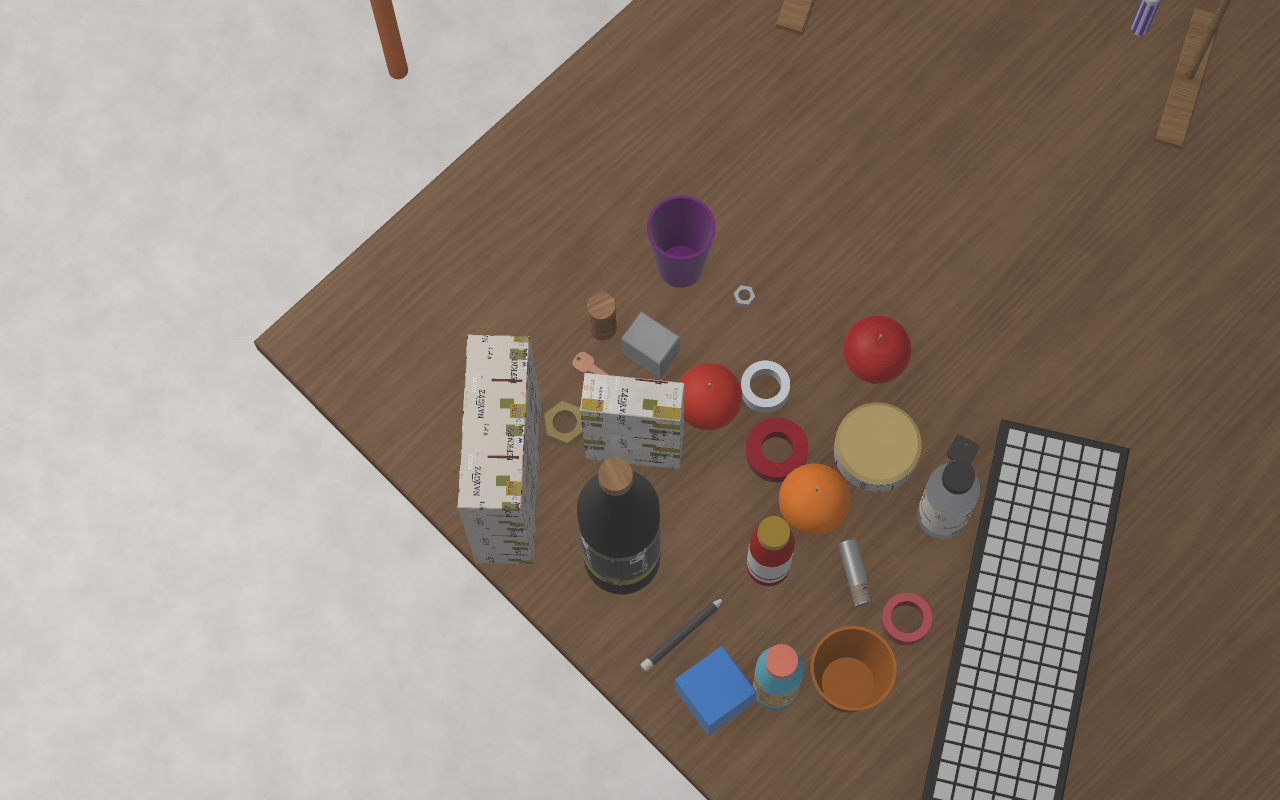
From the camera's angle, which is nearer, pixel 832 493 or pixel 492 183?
pixel 832 493

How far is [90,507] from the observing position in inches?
124.23

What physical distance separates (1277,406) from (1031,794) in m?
0.475

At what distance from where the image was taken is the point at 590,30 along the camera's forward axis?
3.359m

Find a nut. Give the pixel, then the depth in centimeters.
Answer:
[558, 413], 237.1 centimeters

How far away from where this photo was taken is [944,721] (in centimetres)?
227.4

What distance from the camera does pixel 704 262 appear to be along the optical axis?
93.60 inches

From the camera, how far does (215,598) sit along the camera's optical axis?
3.116m

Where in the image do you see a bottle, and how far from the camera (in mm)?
(777, 677), 2171 mm

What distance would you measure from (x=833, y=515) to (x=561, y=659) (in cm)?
87.2

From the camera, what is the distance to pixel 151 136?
331.8 cm

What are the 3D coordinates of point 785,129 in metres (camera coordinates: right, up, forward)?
(0.152, 0.283, 2.478)

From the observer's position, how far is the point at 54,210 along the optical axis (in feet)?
10.779

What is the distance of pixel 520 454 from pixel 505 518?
2.49 inches

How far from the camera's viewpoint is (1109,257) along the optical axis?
7.974ft

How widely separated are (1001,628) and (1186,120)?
58.2 centimetres

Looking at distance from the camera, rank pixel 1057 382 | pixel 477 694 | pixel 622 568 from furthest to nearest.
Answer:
pixel 477 694
pixel 1057 382
pixel 622 568

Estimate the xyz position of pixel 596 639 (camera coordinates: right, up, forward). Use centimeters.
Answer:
(-4.3, -23.5, 231.6)

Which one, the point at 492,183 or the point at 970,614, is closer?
the point at 970,614
